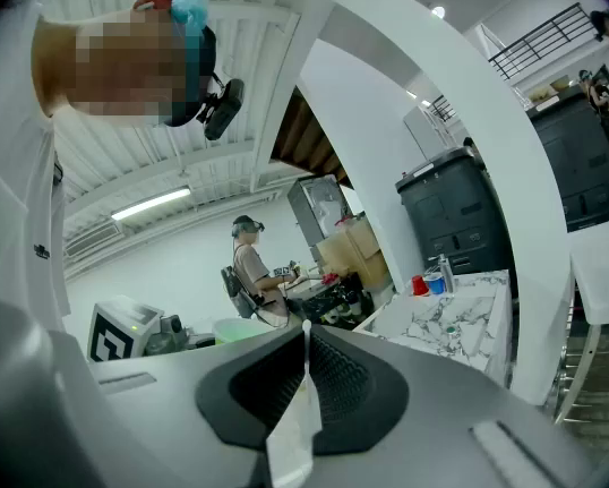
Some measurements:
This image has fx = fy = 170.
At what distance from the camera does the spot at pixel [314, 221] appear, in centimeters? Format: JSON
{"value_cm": 193}
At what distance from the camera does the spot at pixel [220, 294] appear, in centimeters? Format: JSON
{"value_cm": 282}
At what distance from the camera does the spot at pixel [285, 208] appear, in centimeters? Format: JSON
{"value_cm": 352}
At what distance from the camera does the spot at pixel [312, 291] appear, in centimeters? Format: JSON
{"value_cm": 123}
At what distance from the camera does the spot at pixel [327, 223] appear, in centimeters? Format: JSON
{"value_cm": 191}
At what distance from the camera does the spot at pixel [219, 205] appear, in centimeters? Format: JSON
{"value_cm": 292}
